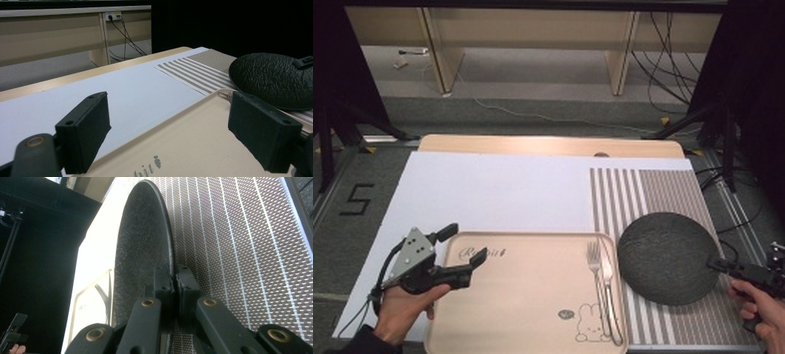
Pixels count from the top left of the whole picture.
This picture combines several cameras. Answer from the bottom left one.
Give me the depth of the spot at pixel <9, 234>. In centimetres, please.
The spot at pixel <9, 234> sits about 119.3 cm away.
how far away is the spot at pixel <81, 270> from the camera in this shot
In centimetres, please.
Looks like 61.3 cm.
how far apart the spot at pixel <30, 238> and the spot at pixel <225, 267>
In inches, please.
Somewhere around 60.8 in.
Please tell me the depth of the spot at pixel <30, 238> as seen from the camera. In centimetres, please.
The camera is 124.8 cm from the spot at pixel <30, 238>.
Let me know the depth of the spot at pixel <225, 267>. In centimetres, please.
12.8 cm or so.
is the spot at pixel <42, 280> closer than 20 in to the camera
No.
